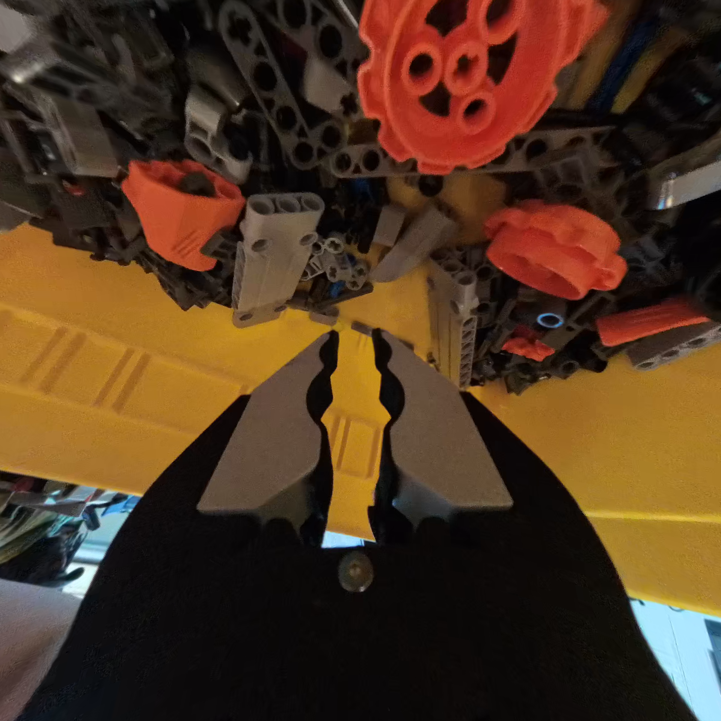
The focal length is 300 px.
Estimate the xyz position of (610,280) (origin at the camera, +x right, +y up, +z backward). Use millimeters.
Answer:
(68, 22, -82)

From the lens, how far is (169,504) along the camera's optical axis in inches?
2.53

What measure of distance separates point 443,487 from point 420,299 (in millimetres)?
94

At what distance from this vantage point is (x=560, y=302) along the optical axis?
0.326ft

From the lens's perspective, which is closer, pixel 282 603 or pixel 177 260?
pixel 282 603

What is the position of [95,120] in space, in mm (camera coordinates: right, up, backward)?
(-60, 54, -68)

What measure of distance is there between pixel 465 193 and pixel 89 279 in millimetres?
149

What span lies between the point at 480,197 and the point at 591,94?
32mm

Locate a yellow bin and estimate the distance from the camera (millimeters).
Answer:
(116, 389), 118 millimeters

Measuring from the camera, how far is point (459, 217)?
0.340 feet

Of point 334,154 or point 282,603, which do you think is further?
point 334,154

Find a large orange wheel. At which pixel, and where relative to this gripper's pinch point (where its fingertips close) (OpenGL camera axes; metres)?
(461, 78), offset (0.021, 0.042, 0.094)

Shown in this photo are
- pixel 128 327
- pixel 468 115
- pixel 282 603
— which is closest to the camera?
pixel 282 603

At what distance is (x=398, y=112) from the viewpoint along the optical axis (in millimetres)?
62

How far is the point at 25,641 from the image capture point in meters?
0.183

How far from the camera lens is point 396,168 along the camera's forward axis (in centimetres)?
8.2

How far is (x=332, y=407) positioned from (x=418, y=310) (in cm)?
6.5

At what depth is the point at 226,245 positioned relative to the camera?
3.84 inches

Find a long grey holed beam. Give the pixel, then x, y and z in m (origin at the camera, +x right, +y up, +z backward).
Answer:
(453,312), at (0.035, 0.018, -0.115)

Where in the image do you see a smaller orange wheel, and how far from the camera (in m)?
(554,250), 0.078 m

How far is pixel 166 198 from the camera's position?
0.075 m
